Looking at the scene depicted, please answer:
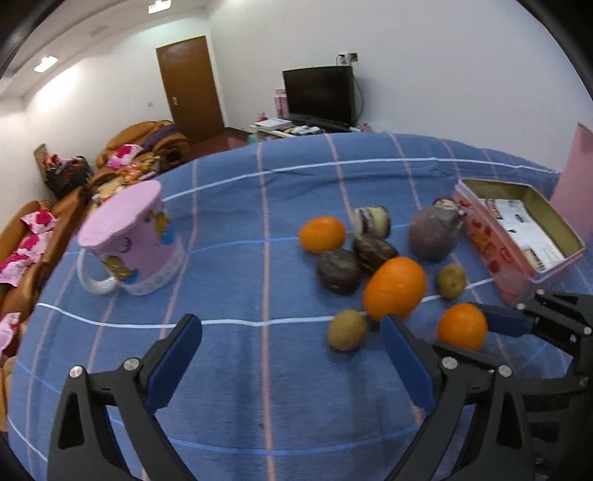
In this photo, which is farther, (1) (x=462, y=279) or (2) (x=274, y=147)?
(2) (x=274, y=147)

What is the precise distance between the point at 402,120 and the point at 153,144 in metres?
3.00

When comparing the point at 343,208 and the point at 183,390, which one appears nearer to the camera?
the point at 183,390

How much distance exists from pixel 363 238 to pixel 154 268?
0.19 m

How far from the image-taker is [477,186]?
0.20 metres

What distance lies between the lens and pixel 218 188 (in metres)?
0.26

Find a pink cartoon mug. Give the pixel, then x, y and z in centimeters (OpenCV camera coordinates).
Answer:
(130, 241), at (-13.1, -1.0, 15.3)

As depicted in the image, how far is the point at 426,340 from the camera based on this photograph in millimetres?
132

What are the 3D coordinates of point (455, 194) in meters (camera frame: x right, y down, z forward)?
(0.196, -0.070, 0.209)

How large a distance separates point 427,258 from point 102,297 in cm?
34.0

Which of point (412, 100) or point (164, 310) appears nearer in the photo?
point (164, 310)

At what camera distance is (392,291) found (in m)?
0.13

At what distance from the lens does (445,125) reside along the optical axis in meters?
0.88

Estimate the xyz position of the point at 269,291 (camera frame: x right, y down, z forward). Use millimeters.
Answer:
(-16, 31, 179)

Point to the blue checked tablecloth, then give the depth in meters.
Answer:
(241, 370), 0.133 meters

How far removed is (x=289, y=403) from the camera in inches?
4.57

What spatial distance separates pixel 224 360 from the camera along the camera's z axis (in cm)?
13.8

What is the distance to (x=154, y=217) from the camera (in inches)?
6.75

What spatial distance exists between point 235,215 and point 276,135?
70.99 inches
